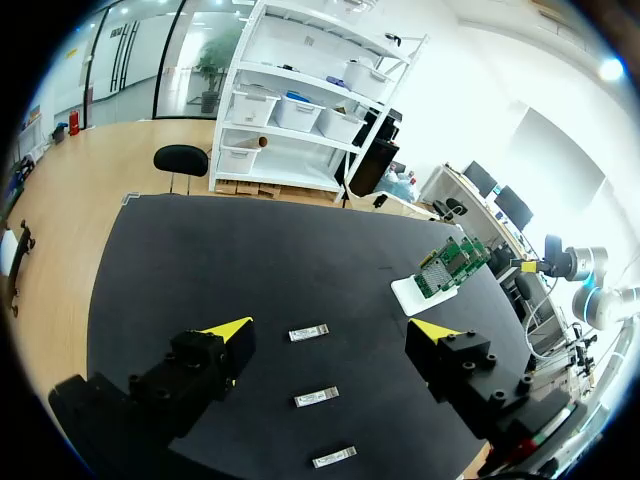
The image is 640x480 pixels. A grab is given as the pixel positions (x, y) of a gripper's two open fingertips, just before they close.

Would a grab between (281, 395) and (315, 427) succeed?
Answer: No

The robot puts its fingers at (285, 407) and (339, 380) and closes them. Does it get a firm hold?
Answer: Yes

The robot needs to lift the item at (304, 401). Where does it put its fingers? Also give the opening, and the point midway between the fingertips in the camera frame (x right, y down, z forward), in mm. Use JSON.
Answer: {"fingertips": [[311, 384], [319, 409]], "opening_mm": 37, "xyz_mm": [-18, 191, 213]}

